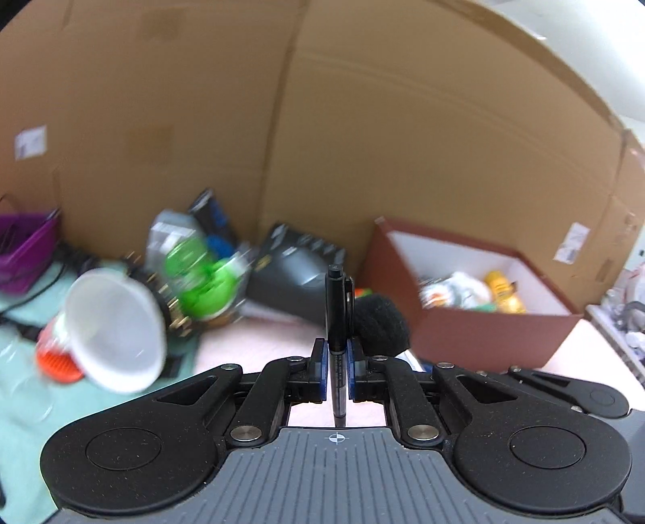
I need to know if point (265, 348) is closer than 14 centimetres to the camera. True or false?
false
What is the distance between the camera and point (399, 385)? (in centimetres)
8.4 centimetres
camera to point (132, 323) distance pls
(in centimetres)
24.3 centimetres
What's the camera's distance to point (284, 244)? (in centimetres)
34.0 centimetres
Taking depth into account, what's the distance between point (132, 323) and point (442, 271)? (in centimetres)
43.7 centimetres
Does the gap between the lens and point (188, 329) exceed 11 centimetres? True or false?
true
